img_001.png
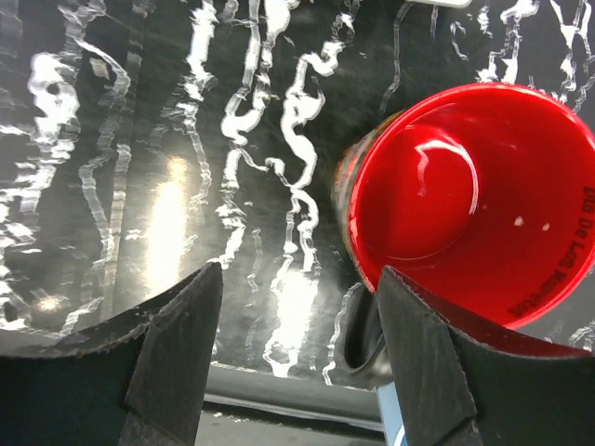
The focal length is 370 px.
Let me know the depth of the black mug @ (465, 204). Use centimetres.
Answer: ~22.3 cm
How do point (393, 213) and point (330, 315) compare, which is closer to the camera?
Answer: Point (393, 213)
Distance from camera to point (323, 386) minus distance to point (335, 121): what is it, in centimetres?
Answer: ~3.7 cm
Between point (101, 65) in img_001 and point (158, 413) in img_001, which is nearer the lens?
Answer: Point (158, 413) in img_001
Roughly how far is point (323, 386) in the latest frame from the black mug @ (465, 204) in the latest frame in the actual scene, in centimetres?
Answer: ~17.3 cm
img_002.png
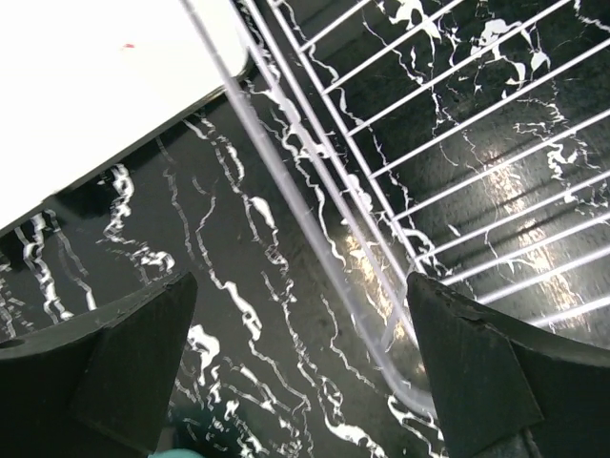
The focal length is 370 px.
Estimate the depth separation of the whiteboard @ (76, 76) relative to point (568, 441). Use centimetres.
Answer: ~17.5 cm
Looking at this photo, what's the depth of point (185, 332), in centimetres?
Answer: ~14.0 cm
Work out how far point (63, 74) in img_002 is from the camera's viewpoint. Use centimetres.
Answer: ~23.6 cm
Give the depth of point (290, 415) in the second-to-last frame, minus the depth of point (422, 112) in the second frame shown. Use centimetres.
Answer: 5.7 cm
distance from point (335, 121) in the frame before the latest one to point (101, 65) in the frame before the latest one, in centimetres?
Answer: ~16.1 cm
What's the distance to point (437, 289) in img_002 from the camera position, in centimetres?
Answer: ~12.3 cm
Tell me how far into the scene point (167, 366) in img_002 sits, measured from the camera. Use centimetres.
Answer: ~12.0 cm
